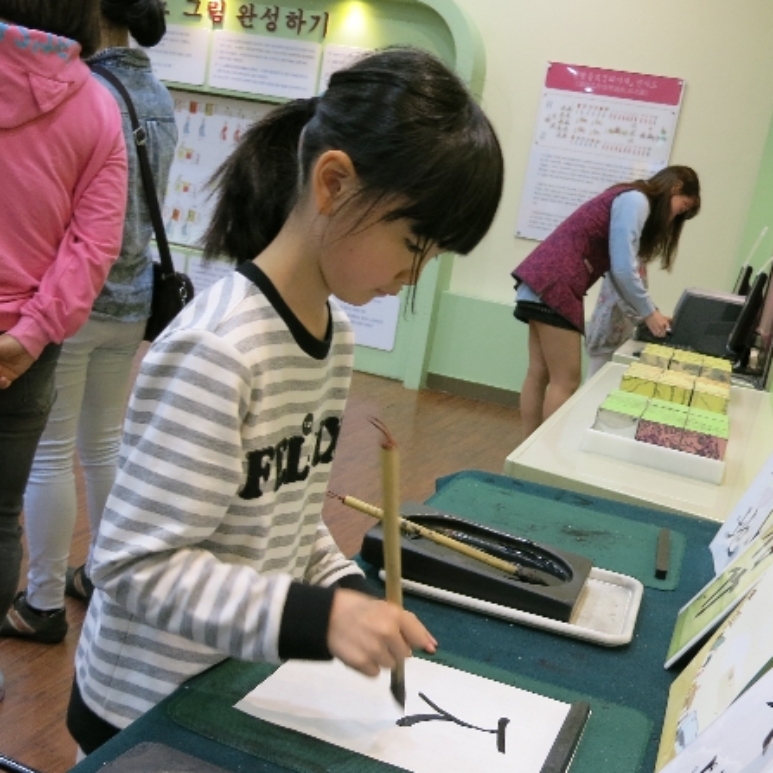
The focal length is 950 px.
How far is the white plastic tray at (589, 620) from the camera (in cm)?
107.6
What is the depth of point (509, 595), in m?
1.079
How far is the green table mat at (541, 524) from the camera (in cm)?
137.1
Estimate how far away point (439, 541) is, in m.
1.098
